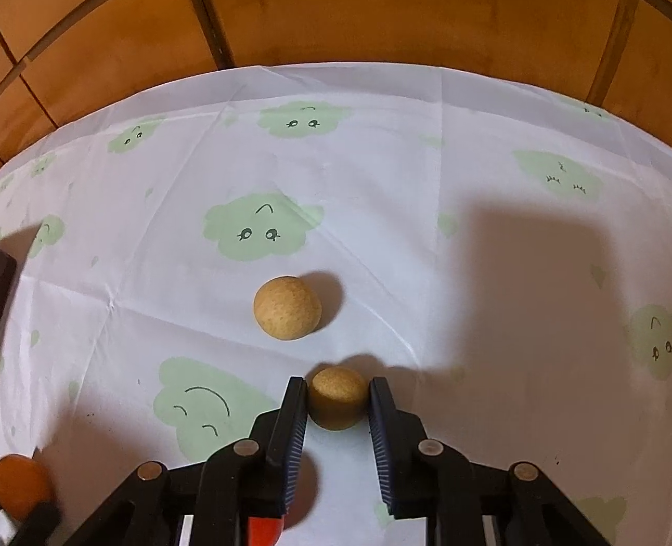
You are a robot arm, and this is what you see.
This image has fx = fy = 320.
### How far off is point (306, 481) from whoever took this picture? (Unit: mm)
105 mm

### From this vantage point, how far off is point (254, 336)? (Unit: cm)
13.6 cm

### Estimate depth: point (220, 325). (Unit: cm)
14.0 cm

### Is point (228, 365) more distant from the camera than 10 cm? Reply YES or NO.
YES

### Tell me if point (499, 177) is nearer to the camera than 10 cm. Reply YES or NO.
NO

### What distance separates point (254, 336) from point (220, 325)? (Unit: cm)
1.8 cm

